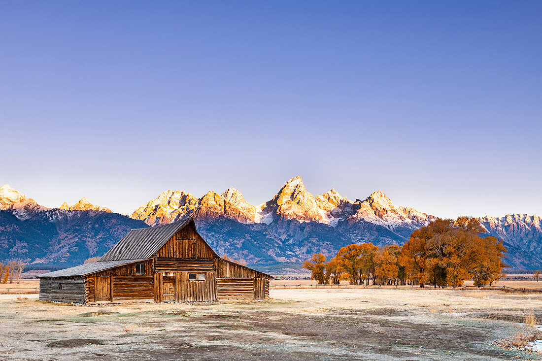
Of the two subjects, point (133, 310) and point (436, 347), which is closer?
point (436, 347)

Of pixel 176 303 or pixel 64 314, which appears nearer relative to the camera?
pixel 64 314

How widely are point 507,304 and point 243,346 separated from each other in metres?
37.4

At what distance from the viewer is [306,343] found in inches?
918

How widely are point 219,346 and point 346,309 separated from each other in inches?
924

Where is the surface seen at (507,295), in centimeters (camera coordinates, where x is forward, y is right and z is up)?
(6631, 3105, -1512)

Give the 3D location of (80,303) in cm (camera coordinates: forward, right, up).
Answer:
(4403, -1663, -1073)

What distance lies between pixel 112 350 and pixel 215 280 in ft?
101

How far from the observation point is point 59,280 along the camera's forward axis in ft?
158

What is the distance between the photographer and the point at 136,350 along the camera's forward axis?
20156mm

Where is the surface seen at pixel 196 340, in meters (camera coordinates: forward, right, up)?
(23.16, -3.40, -7.33)

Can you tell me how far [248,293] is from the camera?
52656 millimetres

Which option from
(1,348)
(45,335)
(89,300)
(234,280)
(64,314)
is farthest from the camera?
(234,280)

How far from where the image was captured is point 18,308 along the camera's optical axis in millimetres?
41094

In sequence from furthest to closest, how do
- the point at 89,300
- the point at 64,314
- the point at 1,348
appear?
the point at 89,300 > the point at 64,314 > the point at 1,348

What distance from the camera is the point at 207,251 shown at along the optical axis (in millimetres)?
51031

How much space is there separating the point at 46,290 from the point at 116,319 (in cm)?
2261

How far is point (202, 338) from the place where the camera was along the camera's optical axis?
23.8 meters

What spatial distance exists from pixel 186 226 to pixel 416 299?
26973 mm

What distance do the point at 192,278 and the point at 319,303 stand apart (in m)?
12.8

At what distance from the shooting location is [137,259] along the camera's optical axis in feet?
157

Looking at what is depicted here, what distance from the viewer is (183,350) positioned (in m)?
20.3

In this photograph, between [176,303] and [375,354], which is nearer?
[375,354]
